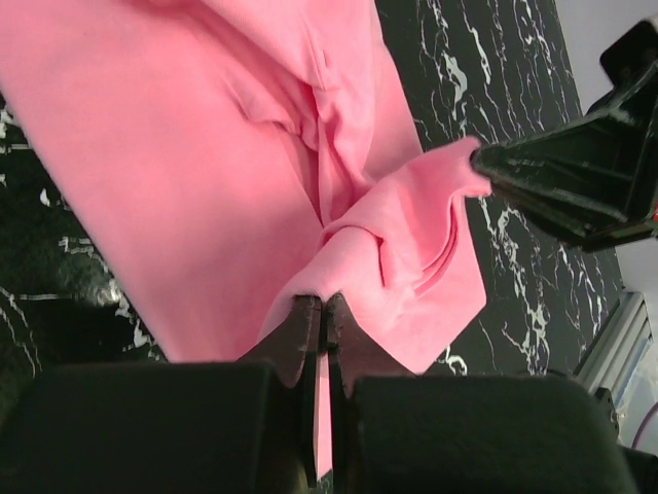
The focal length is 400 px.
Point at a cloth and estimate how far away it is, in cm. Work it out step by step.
Position in the image: (229, 144)
Opposite edges: (58, 186), (488, 186)
Span in pixels = 488 - 58 = 430 px
Physical span ≈ 20.3 cm
Depth = focal length * physical span / span in pixels = 400 * 20.3 / 430 = 18.9 cm
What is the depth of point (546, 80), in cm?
45.7
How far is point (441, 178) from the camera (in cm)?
21.4
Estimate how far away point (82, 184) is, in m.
0.167
